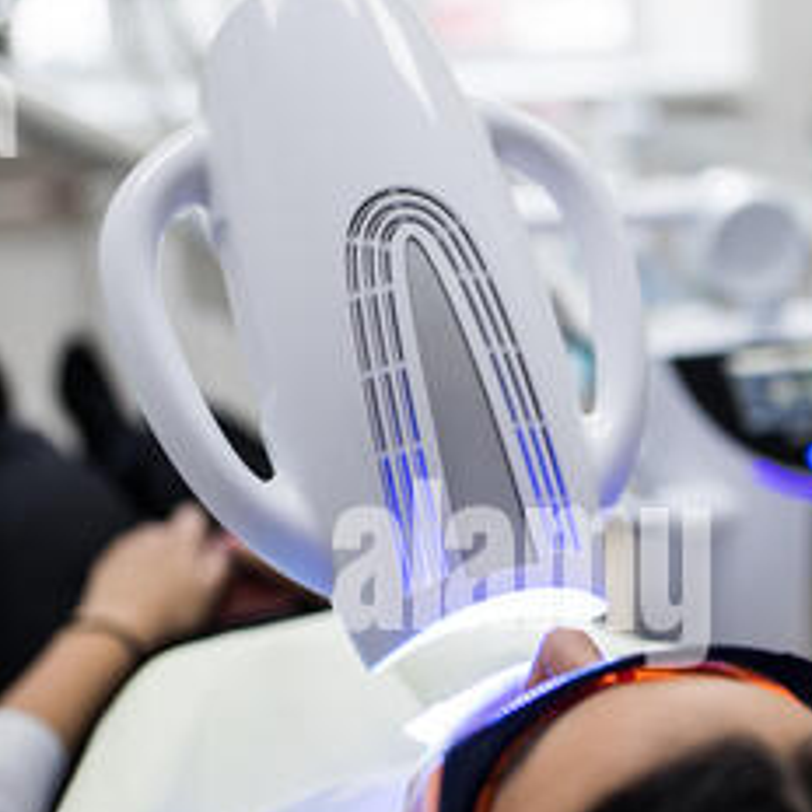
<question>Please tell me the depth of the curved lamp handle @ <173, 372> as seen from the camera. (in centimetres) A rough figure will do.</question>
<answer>78 cm.</answer>
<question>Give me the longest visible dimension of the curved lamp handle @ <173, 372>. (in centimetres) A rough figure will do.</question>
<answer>17 cm.</answer>
